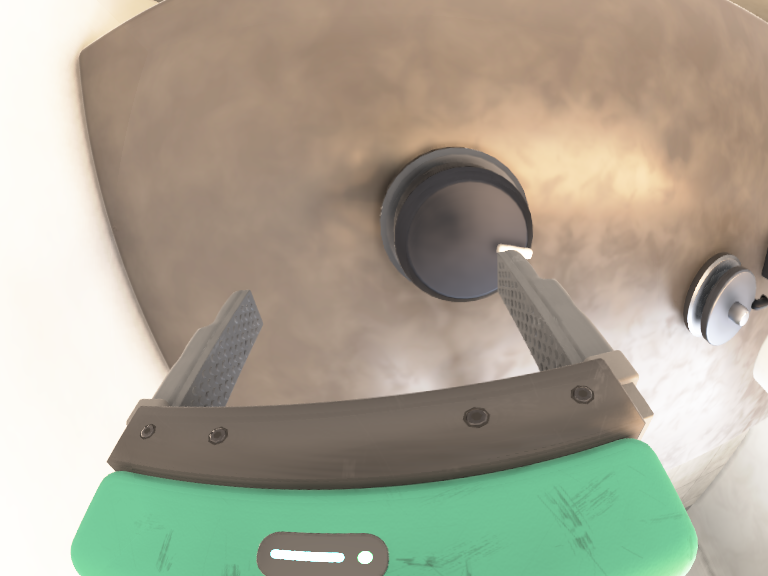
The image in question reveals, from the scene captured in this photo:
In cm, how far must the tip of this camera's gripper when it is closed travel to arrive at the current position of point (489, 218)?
8.4

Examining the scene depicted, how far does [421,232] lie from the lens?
193 mm

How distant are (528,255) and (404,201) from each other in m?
0.08

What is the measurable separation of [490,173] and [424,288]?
7.9 centimetres

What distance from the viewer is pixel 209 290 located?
271 mm

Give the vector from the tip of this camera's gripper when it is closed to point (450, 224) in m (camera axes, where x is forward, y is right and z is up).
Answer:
(0.037, 0.042, 0.036)

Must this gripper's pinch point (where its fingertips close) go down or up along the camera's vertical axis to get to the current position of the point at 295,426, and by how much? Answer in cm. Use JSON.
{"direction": "down", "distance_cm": 2.6}

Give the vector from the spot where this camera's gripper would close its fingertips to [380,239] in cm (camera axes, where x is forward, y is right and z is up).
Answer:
(9.7, 0.2, 3.6)

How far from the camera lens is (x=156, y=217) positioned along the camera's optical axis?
24.2 centimetres

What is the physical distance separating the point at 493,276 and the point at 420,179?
2.85 inches

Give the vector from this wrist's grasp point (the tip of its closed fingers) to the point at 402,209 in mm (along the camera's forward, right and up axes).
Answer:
(41, 15, 45)

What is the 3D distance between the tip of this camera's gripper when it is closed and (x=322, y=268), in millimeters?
117

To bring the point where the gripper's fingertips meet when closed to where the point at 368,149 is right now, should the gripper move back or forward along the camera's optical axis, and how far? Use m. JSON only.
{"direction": "forward", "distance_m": 0.069}

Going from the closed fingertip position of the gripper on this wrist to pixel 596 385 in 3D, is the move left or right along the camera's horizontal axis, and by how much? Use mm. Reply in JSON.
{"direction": "right", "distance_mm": 45}

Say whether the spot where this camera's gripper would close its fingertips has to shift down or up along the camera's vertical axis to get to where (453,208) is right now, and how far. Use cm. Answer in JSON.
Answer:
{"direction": "up", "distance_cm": 4.5}

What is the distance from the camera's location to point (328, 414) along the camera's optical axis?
0.06m

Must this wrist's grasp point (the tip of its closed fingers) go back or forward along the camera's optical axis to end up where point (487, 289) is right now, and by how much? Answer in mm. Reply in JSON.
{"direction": "forward", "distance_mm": 55}

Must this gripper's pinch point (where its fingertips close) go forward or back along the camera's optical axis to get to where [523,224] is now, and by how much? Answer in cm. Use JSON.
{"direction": "forward", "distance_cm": 3.6}

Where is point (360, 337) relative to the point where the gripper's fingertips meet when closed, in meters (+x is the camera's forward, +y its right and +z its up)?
(0.135, -0.015, -0.040)

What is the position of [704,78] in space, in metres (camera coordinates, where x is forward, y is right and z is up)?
(0.172, 0.282, 0.184)
